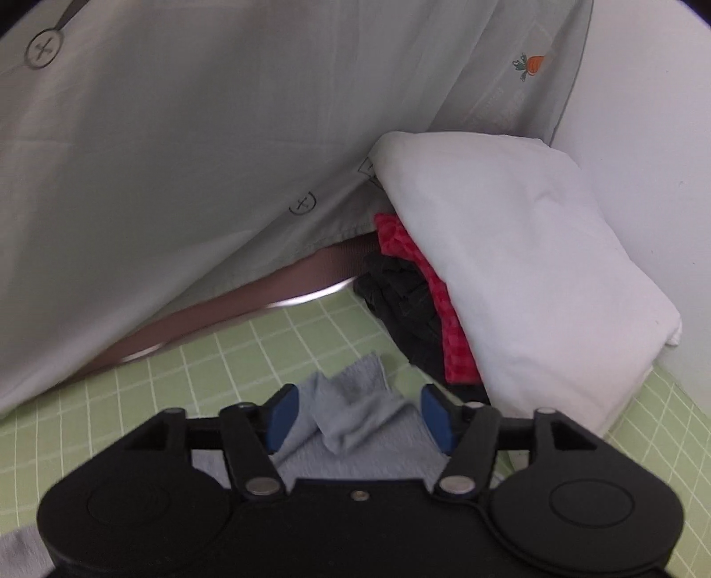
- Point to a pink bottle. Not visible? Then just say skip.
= skip
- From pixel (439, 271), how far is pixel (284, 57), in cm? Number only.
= 19.4
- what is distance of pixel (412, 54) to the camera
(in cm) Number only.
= 22.6
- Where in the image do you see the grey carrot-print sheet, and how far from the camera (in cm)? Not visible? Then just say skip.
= (200, 155), 20.0 centimetres
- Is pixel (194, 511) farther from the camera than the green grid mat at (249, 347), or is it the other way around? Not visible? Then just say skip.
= green grid mat at (249, 347)
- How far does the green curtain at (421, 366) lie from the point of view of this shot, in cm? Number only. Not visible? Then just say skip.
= skip
